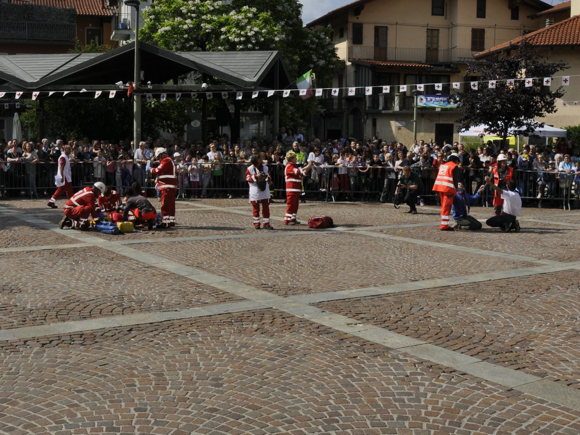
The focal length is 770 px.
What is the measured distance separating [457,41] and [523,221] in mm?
40215

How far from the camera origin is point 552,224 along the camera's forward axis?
18169 millimetres

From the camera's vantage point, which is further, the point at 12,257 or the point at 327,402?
the point at 12,257

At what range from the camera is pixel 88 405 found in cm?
571

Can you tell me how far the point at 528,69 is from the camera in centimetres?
3130

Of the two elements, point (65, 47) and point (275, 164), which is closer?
point (275, 164)

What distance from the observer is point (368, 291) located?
1004 cm

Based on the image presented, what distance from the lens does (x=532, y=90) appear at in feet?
105

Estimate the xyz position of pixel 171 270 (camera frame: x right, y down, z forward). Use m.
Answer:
(-1.76, 0.79, 11.37)

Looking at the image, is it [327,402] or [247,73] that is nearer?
[327,402]

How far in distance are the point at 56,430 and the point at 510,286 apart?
23.1 feet

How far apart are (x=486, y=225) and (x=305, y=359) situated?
1174 centimetres

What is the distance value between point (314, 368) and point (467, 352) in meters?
1.57

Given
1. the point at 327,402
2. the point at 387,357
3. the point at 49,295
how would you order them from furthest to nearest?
the point at 49,295, the point at 387,357, the point at 327,402

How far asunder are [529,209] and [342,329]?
50.0 feet

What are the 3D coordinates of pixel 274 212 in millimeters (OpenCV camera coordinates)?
(-403, -126, 20021)

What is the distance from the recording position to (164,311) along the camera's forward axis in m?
8.78

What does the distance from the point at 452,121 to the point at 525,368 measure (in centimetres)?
4779

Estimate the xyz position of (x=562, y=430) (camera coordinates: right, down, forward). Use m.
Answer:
(1.88, 1.47, 5.45)

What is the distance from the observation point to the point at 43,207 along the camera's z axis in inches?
786

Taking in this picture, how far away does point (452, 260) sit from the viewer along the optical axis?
12705mm

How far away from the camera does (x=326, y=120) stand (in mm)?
61404

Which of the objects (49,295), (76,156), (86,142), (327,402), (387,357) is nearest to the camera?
(327,402)
